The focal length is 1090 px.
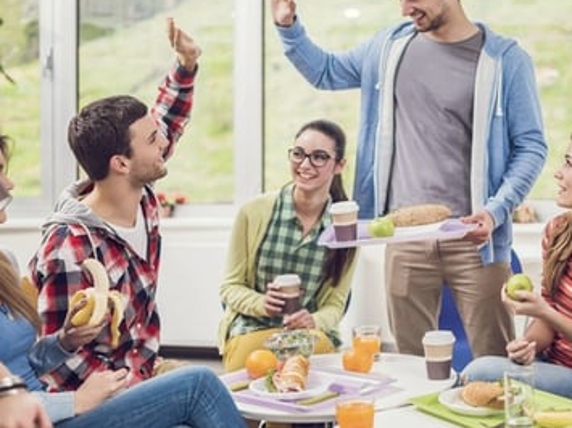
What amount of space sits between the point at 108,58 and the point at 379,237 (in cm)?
326

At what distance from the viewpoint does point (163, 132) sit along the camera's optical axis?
325cm

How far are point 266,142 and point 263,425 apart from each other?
2.72 metres

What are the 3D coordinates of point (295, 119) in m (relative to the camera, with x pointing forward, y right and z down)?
(5.75, 0.05, -0.49)

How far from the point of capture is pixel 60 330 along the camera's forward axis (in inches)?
95.4

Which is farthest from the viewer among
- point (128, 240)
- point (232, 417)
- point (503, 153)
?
point (503, 153)

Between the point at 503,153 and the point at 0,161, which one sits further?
the point at 503,153

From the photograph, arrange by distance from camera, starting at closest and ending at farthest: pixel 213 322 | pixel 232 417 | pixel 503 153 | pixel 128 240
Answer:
pixel 232 417
pixel 128 240
pixel 503 153
pixel 213 322

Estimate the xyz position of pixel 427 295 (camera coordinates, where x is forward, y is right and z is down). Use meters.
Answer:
(3.46, 0.45, 0.26)

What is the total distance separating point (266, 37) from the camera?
5691 millimetres

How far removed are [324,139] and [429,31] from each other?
1.73ft

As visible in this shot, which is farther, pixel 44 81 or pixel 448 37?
pixel 44 81

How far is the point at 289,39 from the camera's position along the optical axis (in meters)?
3.67

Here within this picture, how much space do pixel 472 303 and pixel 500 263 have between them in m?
0.15

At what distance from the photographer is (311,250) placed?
3.31m

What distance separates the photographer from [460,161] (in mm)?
3412

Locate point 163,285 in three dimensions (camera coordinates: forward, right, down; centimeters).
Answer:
(566, -63, 37)

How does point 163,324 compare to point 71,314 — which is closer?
point 71,314

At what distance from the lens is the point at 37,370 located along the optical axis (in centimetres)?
239

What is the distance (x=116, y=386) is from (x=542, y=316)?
108 centimetres

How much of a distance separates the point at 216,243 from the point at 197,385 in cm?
335

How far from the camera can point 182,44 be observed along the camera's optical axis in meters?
3.27

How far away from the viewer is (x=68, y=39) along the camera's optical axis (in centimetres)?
586
